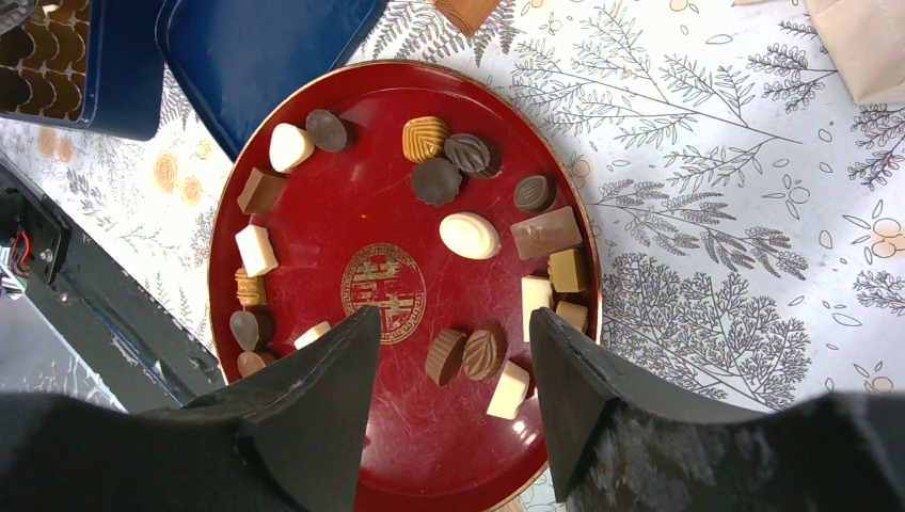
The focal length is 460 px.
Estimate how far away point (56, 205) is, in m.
0.509
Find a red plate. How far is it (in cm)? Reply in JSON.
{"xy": [450, 459], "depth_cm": 30.3}
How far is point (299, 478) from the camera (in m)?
0.075
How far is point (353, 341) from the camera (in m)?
0.112
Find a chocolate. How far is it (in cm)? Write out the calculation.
Pixel: (434, 175)
Edges: (415, 193), (456, 170)
Apparent size = √((456 - 415)² + (193 - 170)²) = 47 px
Actual size ≈ 2.9 cm
Depth = focal length · actual size / apparent size = 460 · 2.9 / 47 = 28.4 cm
